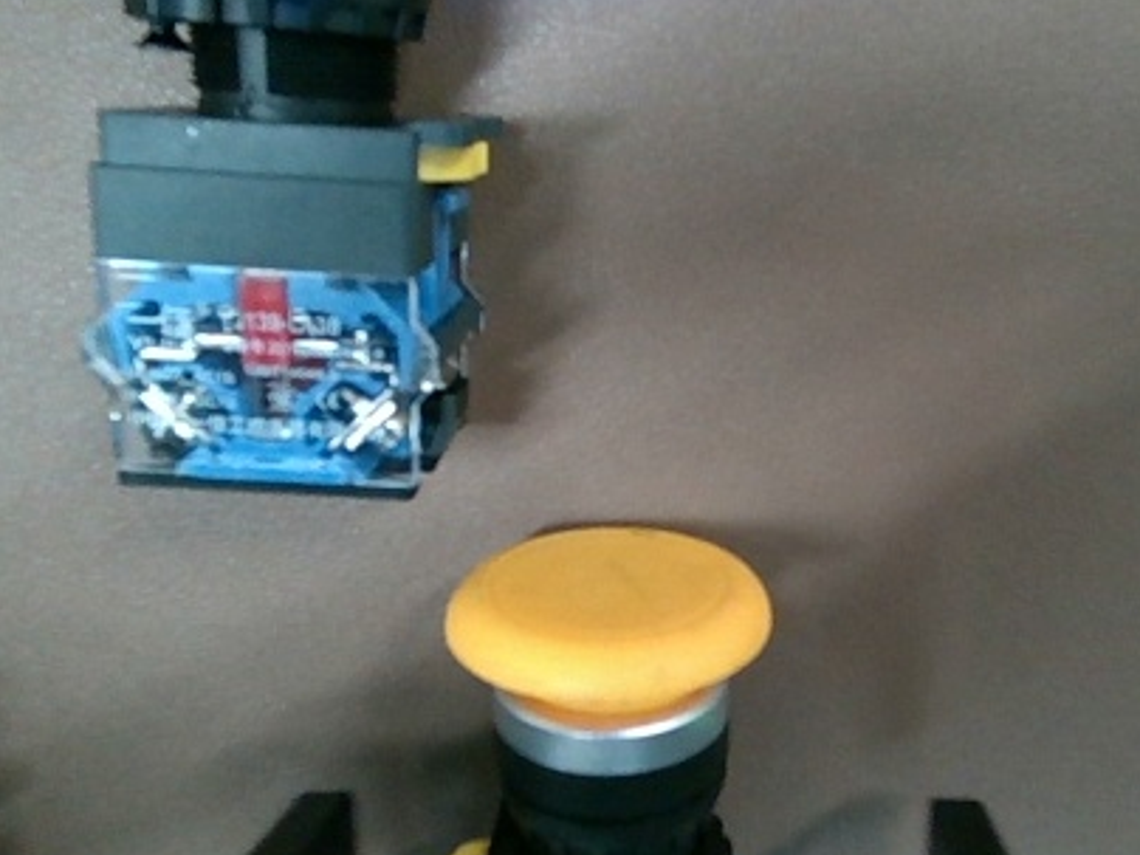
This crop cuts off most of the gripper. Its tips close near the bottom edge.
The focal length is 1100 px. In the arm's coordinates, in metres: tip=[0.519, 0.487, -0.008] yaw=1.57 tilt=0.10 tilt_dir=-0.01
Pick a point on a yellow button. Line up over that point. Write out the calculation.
Yellow button: at (605, 797)
Spot straight below the gripper: (652, 830)
Offset right in the picture ≈ -0.003 m
Offset up in the picture ≈ 0.026 m
Picture right, in the arm's axes = (cos(yaw), sin(yaw)) = (cos(1.57), sin(1.57)) = (0.001, 1.000)
Picture up, in the arm's axes = (-sin(yaw), cos(yaw)) = (-1.000, 0.001)
Move = offset right × picture right + offset up × picture up = -0.003 × (0.001, 1.000) + 0.026 × (-1.000, 0.001) = (-0.026, -0.003) m
Target = tip + move = (0.519, 0.487) + (-0.026, -0.003) = (0.493, 0.484) m
Distance to move = √((-0.026)² + (-0.003)²) = 0.026 m
Lined up before the move (within 0.02 m)? 0.026 ≥ 0.02, so no
